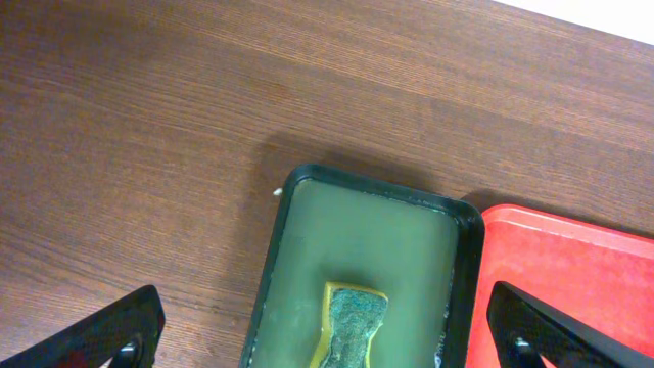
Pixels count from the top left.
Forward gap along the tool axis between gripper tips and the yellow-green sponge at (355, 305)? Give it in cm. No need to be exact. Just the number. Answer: 15
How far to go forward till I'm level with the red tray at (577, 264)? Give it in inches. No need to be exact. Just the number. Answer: 8
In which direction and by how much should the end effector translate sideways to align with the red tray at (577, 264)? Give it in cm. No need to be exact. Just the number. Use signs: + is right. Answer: 27
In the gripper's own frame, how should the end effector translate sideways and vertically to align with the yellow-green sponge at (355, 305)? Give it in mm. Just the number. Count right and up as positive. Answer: (24, -153)
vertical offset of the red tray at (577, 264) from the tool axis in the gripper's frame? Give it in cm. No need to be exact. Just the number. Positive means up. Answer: -16
